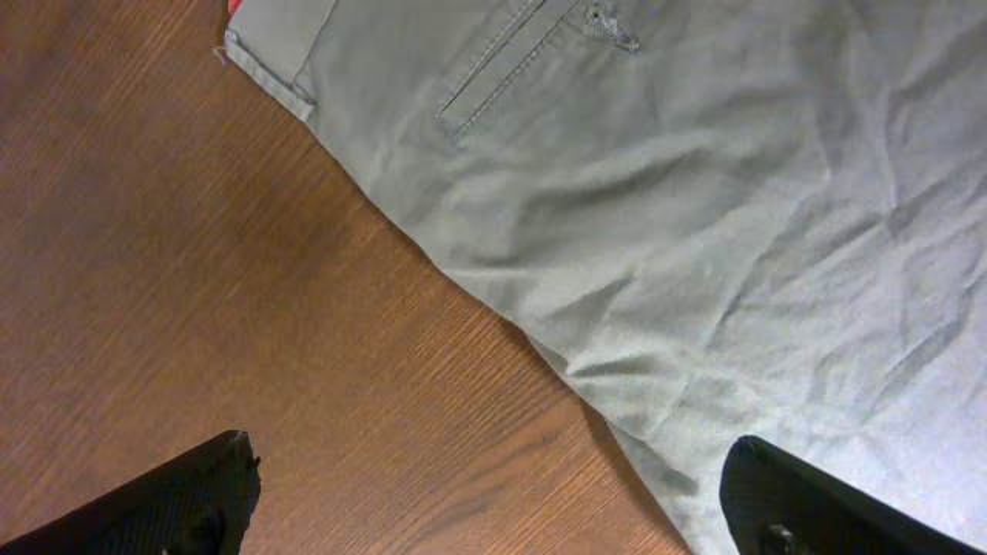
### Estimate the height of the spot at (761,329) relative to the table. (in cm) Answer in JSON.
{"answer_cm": 3.0}

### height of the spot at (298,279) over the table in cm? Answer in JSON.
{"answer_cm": 0.0}

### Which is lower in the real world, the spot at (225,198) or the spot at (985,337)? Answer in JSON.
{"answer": "spot at (225,198)"}

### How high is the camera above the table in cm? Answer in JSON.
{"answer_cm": 24.4}

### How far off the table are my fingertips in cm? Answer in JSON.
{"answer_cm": 15.2}

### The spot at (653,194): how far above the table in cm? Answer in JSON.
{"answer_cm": 2.7}

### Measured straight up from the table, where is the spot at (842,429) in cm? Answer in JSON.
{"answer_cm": 2.8}

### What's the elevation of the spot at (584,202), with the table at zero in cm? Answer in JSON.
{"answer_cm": 2.4}

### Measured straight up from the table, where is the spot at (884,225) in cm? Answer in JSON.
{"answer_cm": 3.4}

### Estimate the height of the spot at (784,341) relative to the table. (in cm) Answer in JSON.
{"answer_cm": 3.1}

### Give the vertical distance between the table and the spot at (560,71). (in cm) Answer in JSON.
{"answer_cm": 2.2}

